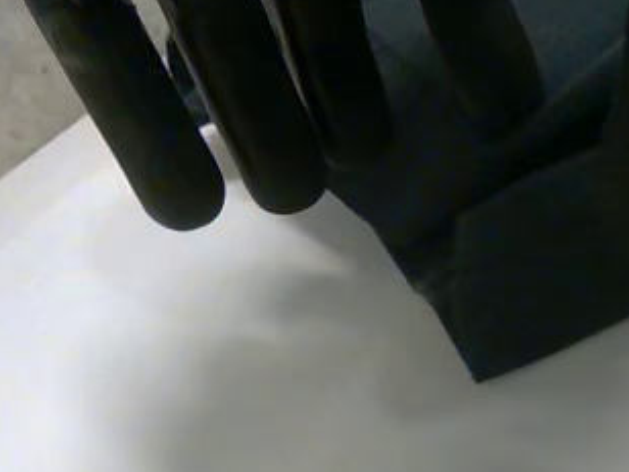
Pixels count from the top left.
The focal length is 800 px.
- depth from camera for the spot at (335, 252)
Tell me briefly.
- The camera is 189 mm from the spot at (335, 252).
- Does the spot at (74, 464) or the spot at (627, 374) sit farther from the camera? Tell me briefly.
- That's the spot at (74, 464).
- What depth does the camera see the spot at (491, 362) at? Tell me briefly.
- Around 128 mm.
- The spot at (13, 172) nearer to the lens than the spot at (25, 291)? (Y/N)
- N
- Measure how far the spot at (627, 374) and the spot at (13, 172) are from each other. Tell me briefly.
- About 466 mm apart.
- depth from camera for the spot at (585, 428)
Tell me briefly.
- About 108 mm from the camera.
